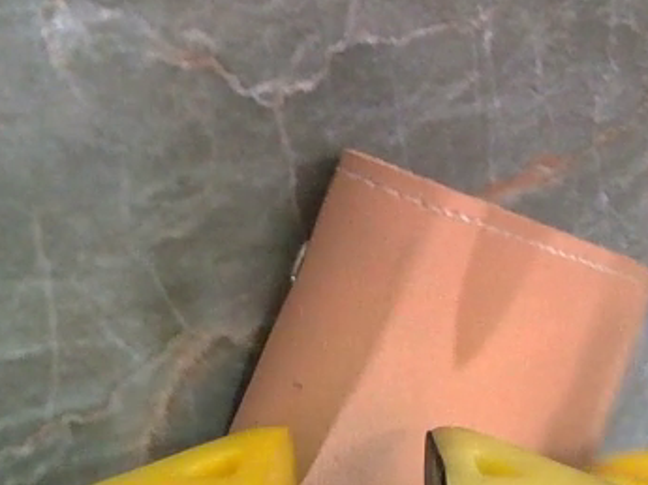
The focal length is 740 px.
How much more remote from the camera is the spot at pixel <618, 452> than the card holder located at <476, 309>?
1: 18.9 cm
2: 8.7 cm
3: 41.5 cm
2
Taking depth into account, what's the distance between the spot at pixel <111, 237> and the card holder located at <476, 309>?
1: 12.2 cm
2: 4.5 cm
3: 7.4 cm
2
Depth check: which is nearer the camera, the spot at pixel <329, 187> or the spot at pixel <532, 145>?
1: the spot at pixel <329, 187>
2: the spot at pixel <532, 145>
1
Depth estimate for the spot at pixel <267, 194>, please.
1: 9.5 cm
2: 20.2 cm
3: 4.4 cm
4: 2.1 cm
1
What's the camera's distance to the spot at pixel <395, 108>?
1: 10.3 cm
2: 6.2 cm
1
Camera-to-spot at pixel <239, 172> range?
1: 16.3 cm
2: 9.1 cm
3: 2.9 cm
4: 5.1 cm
2
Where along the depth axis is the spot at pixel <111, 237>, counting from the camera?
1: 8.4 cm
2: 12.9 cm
1
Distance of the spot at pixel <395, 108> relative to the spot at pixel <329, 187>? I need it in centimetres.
1.7 cm.
